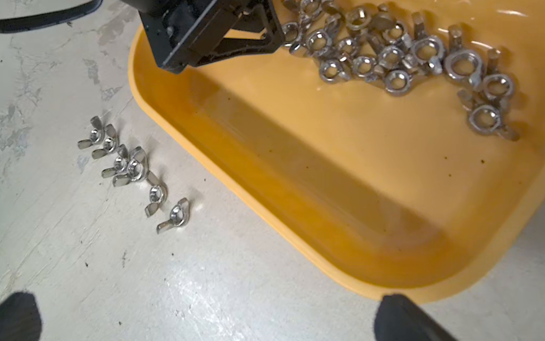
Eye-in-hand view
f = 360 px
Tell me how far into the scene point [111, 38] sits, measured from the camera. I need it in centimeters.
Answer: Approx. 35.5 centimeters
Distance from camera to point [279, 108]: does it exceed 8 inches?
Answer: Yes
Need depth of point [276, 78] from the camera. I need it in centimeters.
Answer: Approx. 28.3 centimeters
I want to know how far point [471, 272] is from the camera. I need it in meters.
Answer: Approx. 0.171 meters
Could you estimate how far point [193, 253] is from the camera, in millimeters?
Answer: Approx. 289 millimeters
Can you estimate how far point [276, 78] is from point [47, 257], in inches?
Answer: Approx. 10.9 inches
